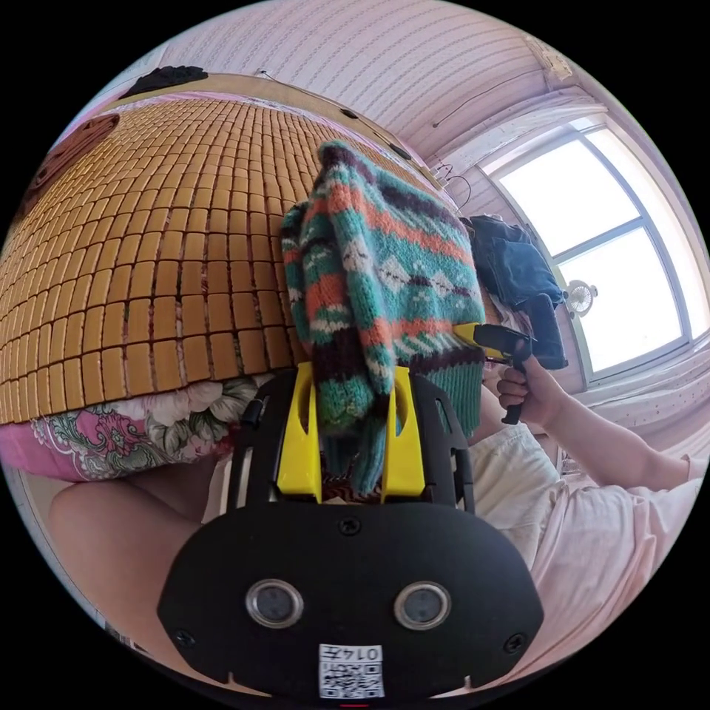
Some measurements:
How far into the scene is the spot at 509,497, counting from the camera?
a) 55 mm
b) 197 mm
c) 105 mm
b)
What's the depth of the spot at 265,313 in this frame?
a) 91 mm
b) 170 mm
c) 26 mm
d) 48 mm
b)
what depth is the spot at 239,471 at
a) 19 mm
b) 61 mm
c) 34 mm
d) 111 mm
b)
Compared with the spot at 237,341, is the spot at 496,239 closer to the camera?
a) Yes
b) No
b)
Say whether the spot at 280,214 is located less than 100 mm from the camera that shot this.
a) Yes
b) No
b)
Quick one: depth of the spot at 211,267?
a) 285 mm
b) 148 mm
b)
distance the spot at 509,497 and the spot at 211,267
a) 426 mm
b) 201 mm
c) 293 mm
a)
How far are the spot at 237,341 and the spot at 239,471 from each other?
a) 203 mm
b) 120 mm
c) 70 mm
b)
